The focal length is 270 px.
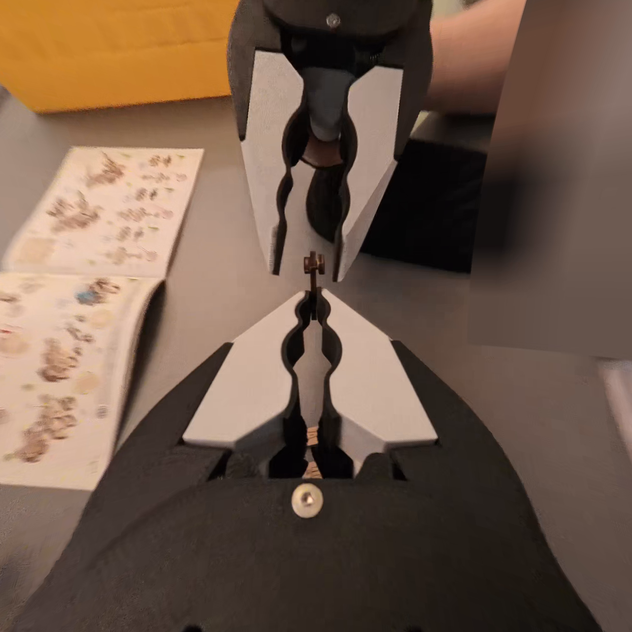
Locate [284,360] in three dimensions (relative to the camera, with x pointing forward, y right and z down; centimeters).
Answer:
(8.8, -1.1, 1.5)

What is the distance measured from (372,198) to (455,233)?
0.380 feet

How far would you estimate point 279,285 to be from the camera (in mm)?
218

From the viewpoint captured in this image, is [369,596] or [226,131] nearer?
[369,596]

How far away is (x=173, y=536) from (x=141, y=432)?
0.030 m

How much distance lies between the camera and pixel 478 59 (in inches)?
8.81

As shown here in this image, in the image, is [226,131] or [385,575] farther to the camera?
[226,131]

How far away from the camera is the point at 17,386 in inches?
7.13

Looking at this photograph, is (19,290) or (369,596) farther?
(19,290)

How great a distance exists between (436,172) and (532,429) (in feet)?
0.694

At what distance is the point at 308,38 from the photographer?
0.124 meters

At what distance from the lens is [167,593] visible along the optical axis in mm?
40

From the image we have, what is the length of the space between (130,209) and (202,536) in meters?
0.290

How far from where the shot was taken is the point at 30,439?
0.569 ft

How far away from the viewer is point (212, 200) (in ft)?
0.828

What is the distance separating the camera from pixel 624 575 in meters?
0.147

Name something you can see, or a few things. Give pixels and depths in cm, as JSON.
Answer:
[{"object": "matte grey tabletop", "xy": [427, 307], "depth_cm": 20.8}]

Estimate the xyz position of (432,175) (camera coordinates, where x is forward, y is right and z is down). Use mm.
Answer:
(231, 101, -122)
